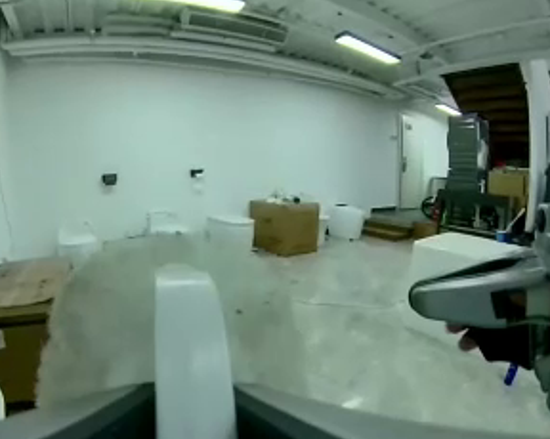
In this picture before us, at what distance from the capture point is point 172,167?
11.000 ft

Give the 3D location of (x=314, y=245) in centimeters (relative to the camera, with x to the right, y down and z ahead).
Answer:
(50.5, 32.6, 384.4)

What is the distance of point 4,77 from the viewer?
1.984 meters

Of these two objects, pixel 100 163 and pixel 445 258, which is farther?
pixel 100 163

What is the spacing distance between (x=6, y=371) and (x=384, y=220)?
5.376 m

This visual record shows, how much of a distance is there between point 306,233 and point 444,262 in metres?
2.032

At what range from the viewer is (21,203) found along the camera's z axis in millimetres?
2291

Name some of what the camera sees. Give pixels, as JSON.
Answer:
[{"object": "handle", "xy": [191, 409]}]

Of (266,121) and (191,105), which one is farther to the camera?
(266,121)

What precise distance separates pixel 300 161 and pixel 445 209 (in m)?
2.400

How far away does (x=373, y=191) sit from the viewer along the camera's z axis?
18.679 ft

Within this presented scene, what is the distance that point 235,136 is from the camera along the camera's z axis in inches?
150.69

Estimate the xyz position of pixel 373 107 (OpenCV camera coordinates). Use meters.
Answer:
(1.882, -2.062, 5.522)

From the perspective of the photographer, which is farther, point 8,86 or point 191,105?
point 191,105

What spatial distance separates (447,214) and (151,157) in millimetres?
4388

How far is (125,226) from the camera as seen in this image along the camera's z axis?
10.012ft

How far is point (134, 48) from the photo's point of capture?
2.677 m

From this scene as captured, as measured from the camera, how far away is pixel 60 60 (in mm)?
2424
